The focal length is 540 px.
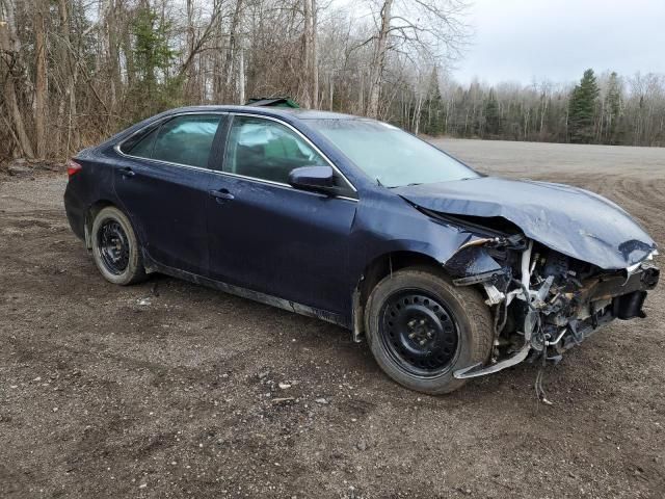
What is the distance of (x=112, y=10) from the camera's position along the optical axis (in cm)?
2012

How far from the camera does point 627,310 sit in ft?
12.1

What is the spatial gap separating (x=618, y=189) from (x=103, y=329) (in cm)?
1364

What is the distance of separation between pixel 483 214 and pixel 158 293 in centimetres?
319

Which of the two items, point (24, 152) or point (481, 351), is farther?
point (24, 152)

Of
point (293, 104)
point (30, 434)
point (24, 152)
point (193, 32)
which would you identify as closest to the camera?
point (30, 434)

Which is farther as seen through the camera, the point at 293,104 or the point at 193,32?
the point at 193,32

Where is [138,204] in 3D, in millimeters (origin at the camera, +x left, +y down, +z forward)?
(1675, -391, 4703)

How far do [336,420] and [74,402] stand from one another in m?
1.51

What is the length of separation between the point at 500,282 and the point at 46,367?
2.91 meters

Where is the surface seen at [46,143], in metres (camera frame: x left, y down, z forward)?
(7.86, -2.90, 14.95)

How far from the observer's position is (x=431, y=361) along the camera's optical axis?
3.31m

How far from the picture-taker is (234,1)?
27.6 m

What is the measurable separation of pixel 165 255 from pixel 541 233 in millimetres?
3029

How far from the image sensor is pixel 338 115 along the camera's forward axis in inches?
176

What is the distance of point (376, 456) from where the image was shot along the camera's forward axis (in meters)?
2.74

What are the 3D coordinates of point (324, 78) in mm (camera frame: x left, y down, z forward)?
(666, -14609, 46500)

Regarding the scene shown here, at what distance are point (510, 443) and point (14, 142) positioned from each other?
15.1 m

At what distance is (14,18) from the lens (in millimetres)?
15078

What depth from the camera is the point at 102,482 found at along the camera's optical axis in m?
2.47

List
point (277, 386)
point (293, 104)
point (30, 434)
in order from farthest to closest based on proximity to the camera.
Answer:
point (293, 104) → point (277, 386) → point (30, 434)

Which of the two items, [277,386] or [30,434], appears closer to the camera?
[30,434]

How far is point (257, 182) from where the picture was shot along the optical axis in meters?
3.95
